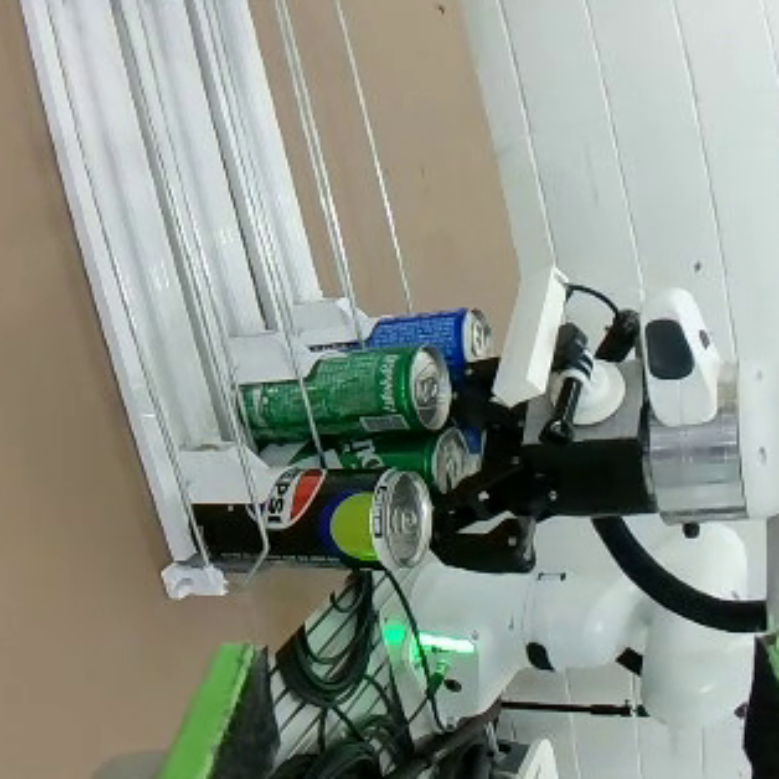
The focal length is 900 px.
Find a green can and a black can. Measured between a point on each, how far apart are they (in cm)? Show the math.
Green can: at (393, 390), depth ≈ 50.8 cm
Black can: at (326, 517), depth ≈ 47.2 cm
Difference across the image ≈ 7.6 cm
Depth difference = 50.8 − 47.2 = 3.6 cm
Distance = √(difference across the image² + depth difference²) = √(7.6² + 3.6²) = 8.4 cm
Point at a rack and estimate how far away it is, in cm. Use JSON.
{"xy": [150, 38], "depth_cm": 52.4}
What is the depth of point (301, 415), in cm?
54.6
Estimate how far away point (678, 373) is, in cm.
44.0
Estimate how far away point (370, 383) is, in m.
0.517
